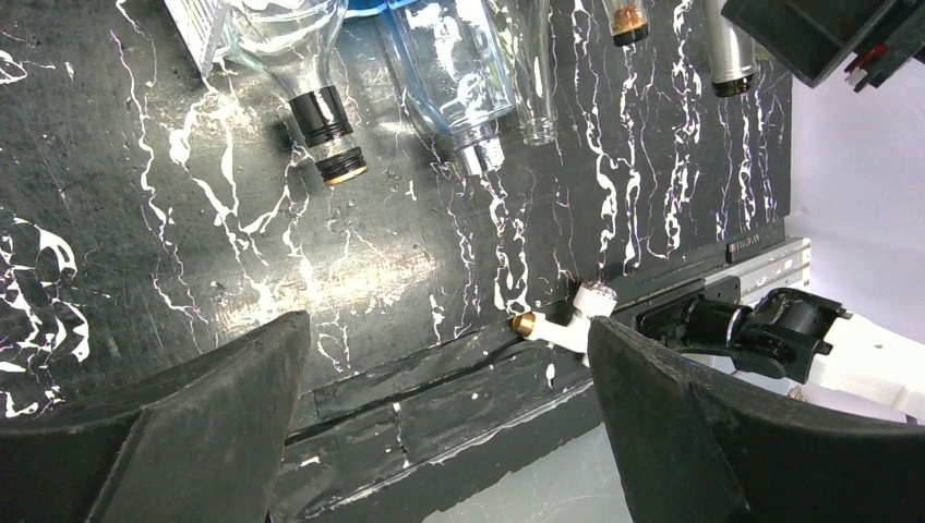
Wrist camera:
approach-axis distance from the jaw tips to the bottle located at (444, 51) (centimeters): 21
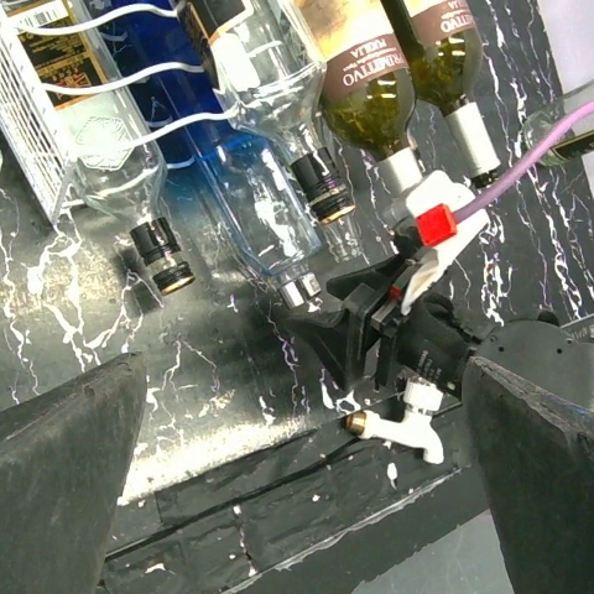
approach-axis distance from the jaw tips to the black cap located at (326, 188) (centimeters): 21
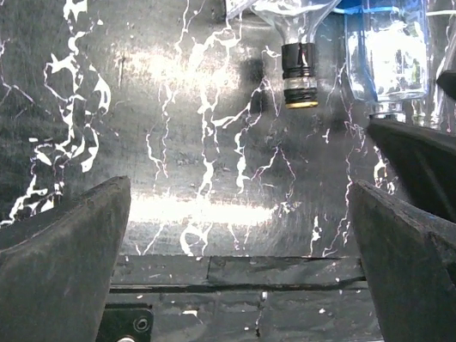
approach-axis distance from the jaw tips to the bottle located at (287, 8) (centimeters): 20
